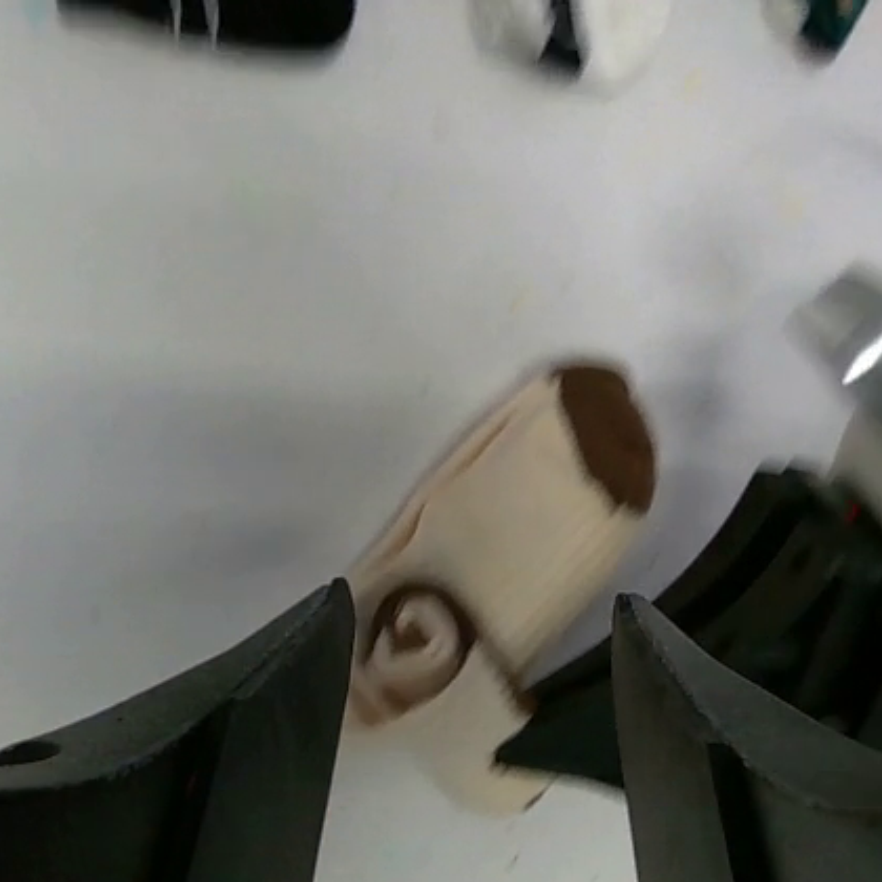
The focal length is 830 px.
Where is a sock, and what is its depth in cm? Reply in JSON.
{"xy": [509, 536], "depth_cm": 28.2}
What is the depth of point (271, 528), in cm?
23.2
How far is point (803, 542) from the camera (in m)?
0.22
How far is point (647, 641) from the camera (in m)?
0.12
